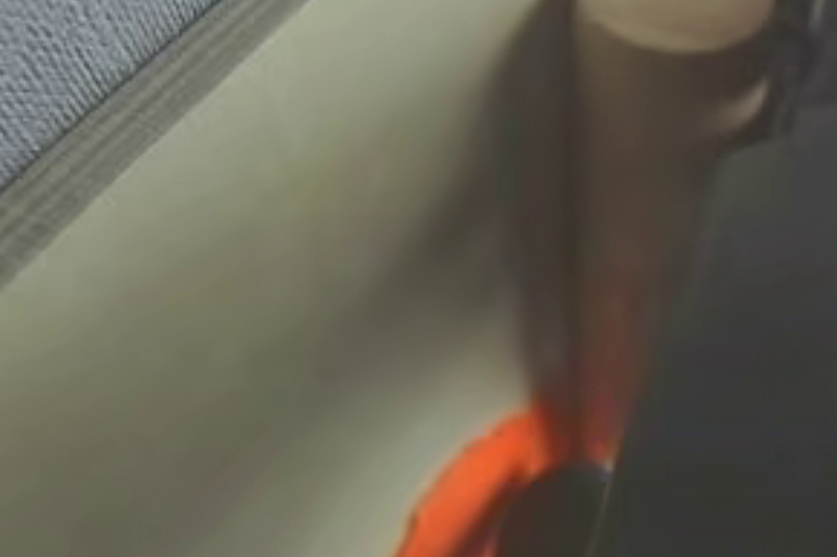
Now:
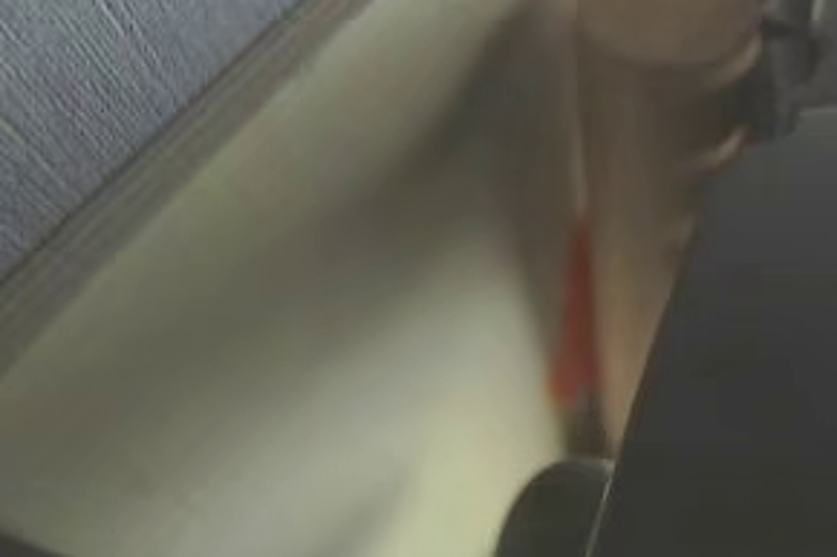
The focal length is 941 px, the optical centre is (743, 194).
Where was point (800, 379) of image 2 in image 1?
on the gripper
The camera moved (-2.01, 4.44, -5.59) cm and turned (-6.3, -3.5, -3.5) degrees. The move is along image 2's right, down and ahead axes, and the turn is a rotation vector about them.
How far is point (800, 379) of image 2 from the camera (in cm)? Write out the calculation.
In image 1: it moves with the camera, so can't triangulate
Estimated depth: about 6.3 cm
